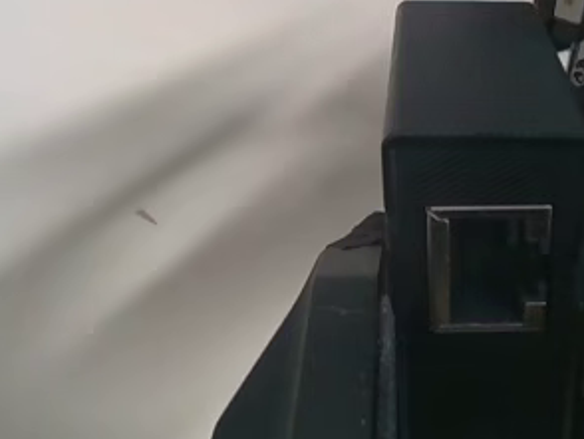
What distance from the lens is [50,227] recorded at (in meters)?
0.188

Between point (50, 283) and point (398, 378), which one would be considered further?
point (50, 283)

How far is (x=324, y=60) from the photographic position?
1.029 ft

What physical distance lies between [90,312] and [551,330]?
12.6 cm

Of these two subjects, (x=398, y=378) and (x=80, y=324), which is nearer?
(x=398, y=378)

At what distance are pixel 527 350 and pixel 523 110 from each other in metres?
0.026

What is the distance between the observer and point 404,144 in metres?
0.077

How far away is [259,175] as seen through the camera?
0.249 m

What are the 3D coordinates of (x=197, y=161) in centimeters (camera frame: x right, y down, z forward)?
(-2.7, -1.7, 23.4)

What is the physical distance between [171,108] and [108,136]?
28 millimetres

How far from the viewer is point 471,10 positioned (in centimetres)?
11.3

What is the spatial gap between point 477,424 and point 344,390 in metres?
0.026

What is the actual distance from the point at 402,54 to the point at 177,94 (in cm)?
15.2

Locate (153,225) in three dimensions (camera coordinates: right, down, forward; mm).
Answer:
(-35, 1, 210)

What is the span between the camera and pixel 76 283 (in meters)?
0.186

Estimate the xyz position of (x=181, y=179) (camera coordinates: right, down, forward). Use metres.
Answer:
(-0.030, -0.011, 0.226)

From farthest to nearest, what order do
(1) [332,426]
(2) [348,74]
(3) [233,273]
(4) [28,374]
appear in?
(2) [348,74], (3) [233,273], (4) [28,374], (1) [332,426]

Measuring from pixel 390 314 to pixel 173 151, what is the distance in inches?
6.18

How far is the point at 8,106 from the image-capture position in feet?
0.652

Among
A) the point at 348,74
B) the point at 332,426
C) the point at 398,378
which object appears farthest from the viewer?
the point at 348,74

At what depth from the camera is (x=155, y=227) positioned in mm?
210

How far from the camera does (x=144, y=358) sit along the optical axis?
18.7 cm

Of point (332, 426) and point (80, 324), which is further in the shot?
point (80, 324)
